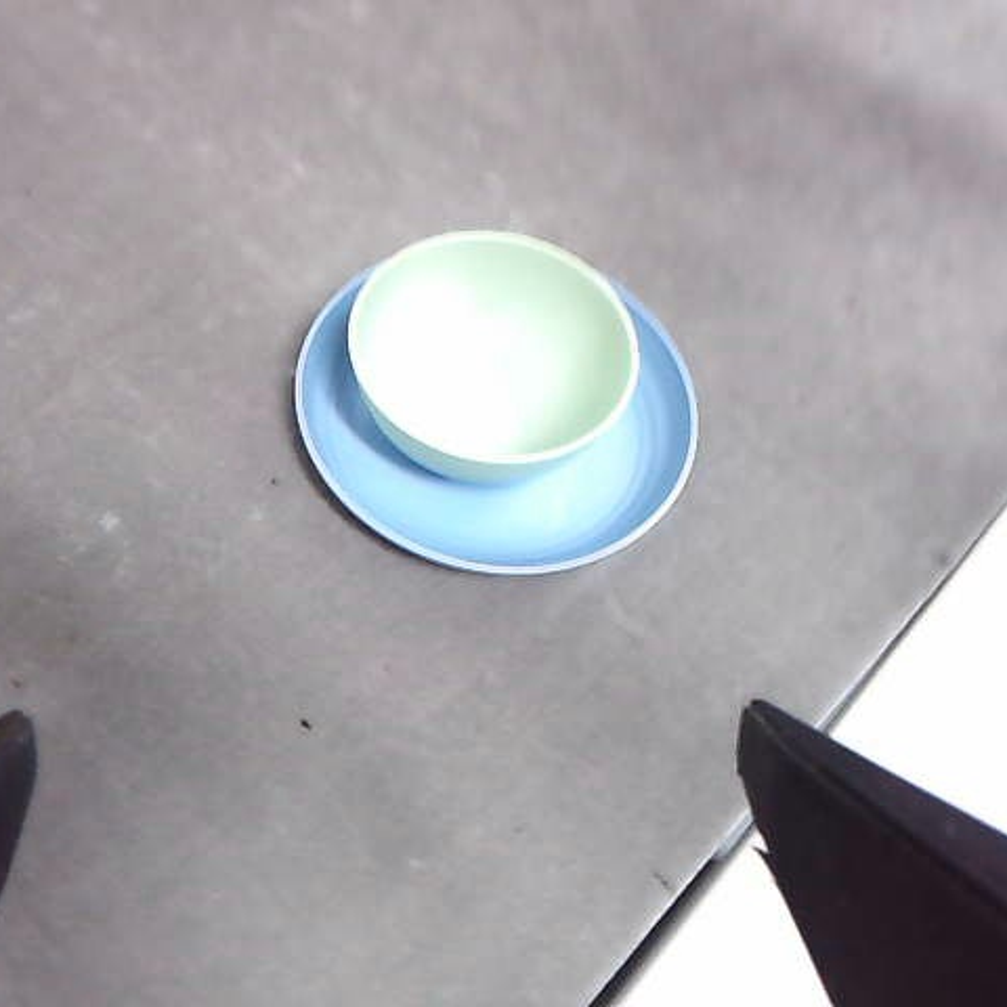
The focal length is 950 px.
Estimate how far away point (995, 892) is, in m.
0.08
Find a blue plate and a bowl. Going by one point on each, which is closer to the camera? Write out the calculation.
Blue plate: at (565, 519), depth ≈ 45.4 cm
Bowl: at (494, 357), depth ≈ 51.2 cm
Compare the depths: 45.4 < 51.2
Closer: blue plate
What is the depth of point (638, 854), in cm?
38.6
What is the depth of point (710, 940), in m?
0.37
